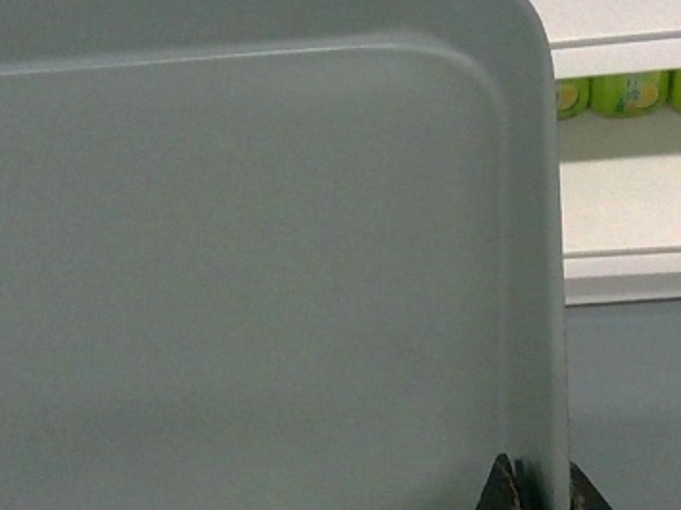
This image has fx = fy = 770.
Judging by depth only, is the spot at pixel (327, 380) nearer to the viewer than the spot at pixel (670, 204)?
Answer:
yes
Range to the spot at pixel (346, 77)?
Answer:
5.7 inches
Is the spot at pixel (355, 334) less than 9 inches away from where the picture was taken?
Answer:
yes
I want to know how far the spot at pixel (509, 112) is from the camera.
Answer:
5.2 inches
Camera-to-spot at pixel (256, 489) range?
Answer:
4.2 inches
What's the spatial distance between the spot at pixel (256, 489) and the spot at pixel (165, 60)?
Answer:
3.5 inches
